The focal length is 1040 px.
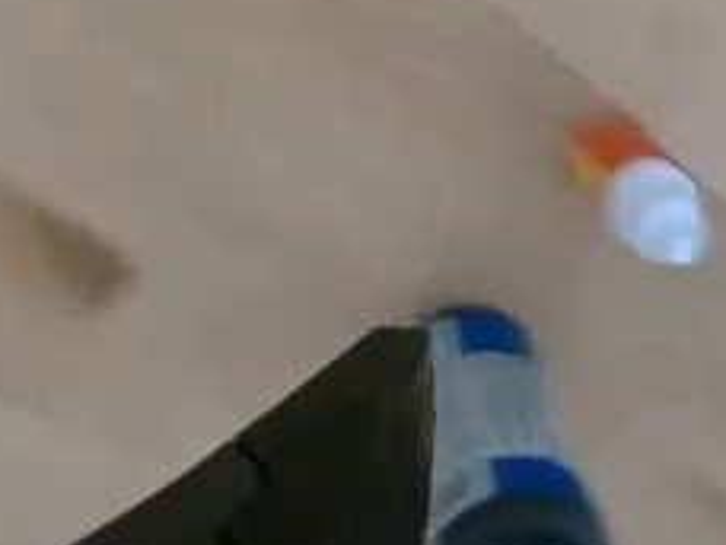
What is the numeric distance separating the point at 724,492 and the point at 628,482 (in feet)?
0.093

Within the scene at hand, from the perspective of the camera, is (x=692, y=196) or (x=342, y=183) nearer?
(x=692, y=196)

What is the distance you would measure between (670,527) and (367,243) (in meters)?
0.120

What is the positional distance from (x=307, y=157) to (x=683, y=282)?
0.318 feet

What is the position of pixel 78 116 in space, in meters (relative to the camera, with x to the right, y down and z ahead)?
(-0.059, -0.033, 0.222)

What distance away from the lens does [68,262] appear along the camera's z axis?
236 mm

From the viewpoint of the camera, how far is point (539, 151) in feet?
0.757

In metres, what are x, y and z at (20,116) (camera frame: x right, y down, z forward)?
(-0.070, -0.033, 0.221)

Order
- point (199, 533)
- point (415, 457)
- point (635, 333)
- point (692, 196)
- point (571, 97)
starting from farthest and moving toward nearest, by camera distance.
point (635, 333) → point (571, 97) → point (692, 196) → point (415, 457) → point (199, 533)

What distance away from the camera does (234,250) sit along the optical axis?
237 mm

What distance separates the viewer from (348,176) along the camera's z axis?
23.1 centimetres

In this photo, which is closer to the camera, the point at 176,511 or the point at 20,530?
the point at 176,511

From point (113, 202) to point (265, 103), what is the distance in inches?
1.56

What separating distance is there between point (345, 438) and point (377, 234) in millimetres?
163

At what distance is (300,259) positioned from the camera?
239 millimetres

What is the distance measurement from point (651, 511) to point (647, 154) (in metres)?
0.107

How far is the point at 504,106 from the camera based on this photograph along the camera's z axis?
22.5 centimetres

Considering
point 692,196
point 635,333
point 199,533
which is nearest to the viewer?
point 199,533

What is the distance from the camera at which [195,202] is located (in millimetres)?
232

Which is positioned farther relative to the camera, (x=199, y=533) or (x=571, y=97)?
(x=571, y=97)

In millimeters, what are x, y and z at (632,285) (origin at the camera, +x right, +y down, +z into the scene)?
(66, 3, 248)

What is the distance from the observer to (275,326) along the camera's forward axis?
0.808 feet

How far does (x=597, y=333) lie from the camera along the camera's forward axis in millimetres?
253
